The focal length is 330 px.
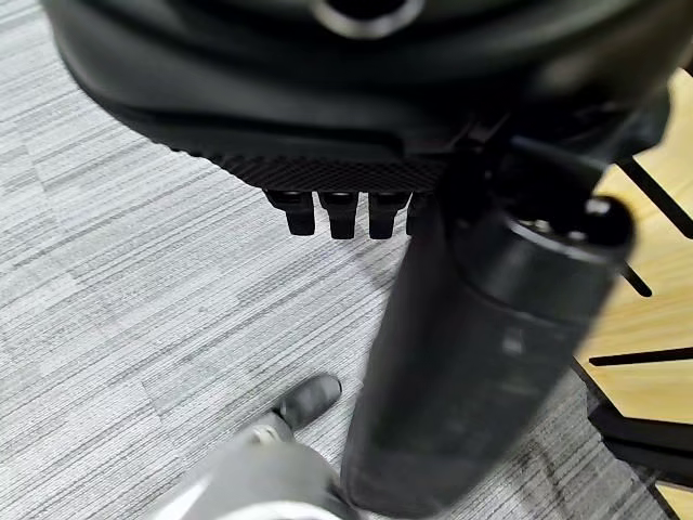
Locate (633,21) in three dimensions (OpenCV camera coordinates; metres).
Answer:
(0.032, -0.030, 0.038)

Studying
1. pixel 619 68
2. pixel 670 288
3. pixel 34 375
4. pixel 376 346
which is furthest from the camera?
pixel 34 375

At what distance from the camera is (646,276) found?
1.252 feet

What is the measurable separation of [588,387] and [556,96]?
75.6cm

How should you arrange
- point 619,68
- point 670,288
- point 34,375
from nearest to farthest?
point 619,68 < point 670,288 < point 34,375

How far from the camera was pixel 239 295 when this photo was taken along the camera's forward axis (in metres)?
0.622

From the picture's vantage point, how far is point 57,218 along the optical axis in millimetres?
655

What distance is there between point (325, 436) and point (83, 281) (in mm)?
533

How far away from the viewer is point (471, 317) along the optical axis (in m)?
0.057

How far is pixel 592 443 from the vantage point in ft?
1.991

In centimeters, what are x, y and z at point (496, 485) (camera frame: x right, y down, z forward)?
(23.3, 37.1, 57.8)

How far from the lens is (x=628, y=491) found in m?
0.585

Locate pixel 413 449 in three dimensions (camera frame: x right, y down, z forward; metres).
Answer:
(0.011, 0.040, 0.076)

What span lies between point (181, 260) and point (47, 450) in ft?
1.224

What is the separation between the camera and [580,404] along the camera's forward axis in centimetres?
62.6

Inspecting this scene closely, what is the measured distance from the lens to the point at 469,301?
56mm

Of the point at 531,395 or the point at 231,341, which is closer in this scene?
the point at 531,395

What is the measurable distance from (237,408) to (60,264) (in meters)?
0.445

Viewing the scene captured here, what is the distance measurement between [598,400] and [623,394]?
0.258 feet

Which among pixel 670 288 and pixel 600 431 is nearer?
pixel 670 288

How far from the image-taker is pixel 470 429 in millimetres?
68

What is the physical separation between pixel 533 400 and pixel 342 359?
0.552 meters

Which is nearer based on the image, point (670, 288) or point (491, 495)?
point (670, 288)
